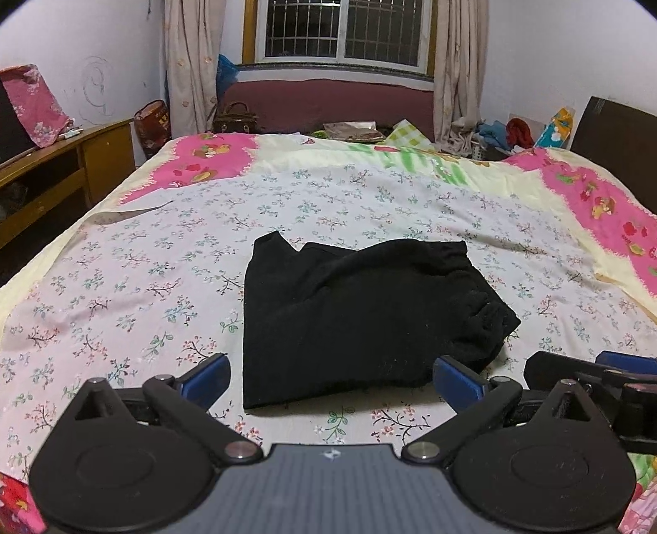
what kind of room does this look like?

a bedroom

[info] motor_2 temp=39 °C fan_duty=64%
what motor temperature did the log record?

the log recorded 39 °c for motor_2.

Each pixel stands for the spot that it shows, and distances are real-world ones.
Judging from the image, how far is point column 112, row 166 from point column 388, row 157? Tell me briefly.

Best guess: 1.129 m.

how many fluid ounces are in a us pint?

there are 16 fluid ounces in a us pint.

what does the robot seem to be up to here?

it looks like it's folding a piece of black clothing.

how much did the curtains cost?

can't tell from the photo

